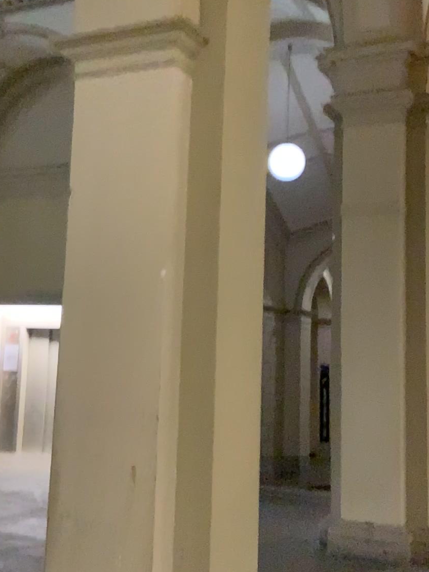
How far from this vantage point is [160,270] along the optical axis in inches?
147

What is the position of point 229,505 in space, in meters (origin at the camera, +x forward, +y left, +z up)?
(4.01, -0.07, -1.05)

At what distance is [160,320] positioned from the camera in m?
3.72

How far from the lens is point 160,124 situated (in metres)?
3.81

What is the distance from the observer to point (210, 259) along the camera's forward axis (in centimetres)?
395

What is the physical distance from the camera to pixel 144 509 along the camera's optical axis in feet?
11.9

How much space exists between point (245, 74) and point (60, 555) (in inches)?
97.8

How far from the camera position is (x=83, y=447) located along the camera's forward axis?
382cm

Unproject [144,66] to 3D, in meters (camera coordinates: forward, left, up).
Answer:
(3.86, 0.33, 1.04)

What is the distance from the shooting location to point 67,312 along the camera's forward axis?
3.94 metres

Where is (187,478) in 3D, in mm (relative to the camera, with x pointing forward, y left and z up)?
(3719, 122, -853)

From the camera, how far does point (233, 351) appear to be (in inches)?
160

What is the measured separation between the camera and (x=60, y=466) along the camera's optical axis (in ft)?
12.7
